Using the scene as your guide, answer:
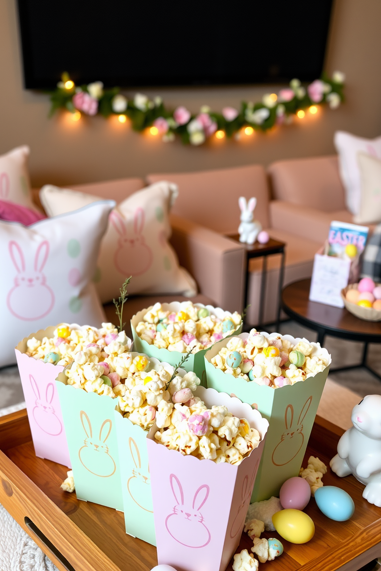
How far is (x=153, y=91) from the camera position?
8.66 ft

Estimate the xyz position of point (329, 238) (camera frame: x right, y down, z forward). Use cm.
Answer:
(49, -16, 189)

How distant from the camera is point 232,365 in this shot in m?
0.85

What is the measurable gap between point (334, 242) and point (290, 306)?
28 cm

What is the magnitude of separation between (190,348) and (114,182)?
158cm

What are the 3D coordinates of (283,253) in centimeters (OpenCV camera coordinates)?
(39, -14, 228)

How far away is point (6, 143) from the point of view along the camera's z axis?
7.55ft

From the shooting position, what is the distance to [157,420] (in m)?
0.74

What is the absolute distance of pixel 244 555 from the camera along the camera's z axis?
80 cm

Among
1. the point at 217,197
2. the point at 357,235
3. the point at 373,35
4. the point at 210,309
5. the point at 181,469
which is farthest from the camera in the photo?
the point at 373,35

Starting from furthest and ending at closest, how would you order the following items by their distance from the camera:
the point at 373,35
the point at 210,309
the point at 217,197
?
the point at 373,35
the point at 217,197
the point at 210,309

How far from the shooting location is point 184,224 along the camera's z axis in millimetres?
2327

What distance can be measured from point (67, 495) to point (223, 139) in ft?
7.84

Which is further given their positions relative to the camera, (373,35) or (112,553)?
(373,35)

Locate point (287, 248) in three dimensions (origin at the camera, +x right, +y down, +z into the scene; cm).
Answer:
(47, -18, 264)

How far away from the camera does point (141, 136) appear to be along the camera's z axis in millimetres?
2696

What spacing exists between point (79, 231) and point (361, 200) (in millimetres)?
1892

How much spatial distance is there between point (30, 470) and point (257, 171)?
2230mm

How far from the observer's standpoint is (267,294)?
2.36 meters

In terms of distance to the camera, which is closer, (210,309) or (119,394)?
(119,394)

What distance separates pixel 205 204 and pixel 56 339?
5.87 feet

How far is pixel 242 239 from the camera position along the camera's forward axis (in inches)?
89.2
